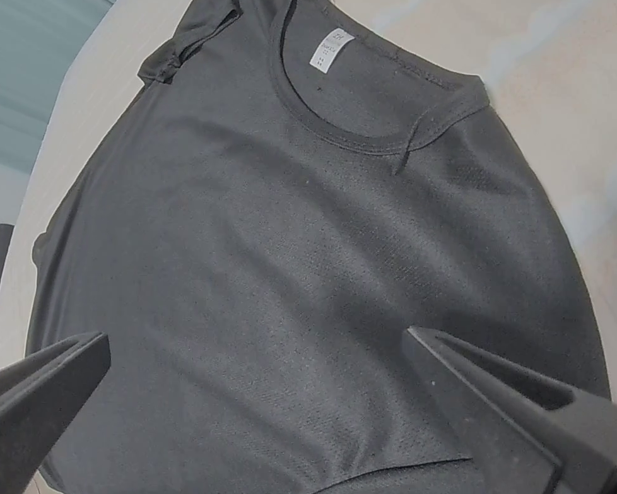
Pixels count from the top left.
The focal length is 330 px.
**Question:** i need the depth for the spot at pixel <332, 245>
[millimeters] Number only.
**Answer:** 162

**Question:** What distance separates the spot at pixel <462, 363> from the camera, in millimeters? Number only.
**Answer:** 81

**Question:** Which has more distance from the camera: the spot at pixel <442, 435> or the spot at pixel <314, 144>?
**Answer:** spot at pixel <314, 144>

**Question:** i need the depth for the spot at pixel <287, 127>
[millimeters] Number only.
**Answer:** 195

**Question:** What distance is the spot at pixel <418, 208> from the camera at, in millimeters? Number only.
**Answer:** 143

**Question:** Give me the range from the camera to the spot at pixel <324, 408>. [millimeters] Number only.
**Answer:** 143

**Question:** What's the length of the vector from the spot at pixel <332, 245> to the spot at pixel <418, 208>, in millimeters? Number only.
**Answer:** 44

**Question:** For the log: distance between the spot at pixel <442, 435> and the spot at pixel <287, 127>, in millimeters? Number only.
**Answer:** 177

